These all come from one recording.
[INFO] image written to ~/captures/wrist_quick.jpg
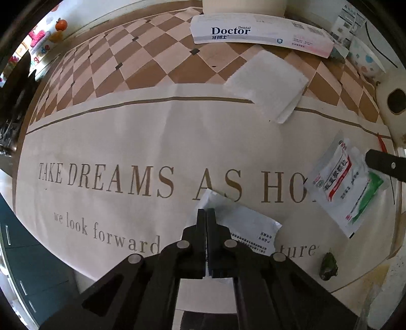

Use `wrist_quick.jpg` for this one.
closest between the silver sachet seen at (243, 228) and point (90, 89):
The silver sachet seen at (243, 228).
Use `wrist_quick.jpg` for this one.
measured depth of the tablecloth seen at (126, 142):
16 cm.
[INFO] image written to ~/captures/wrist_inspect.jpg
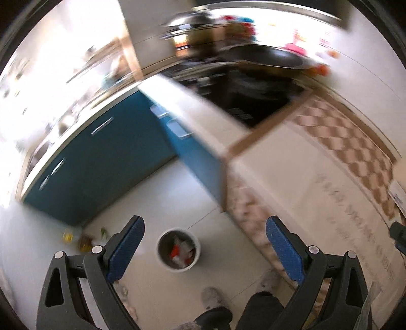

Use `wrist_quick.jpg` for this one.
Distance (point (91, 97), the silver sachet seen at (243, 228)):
28 cm.
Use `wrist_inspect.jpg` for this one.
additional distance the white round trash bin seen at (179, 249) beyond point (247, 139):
35 cm.
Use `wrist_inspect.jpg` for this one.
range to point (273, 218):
10 cm.
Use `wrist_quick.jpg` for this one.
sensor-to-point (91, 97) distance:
18 cm.
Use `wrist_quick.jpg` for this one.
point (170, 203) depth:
14 cm.
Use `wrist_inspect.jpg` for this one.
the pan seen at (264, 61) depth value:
42 cm.
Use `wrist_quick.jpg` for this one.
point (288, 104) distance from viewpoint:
15 cm.
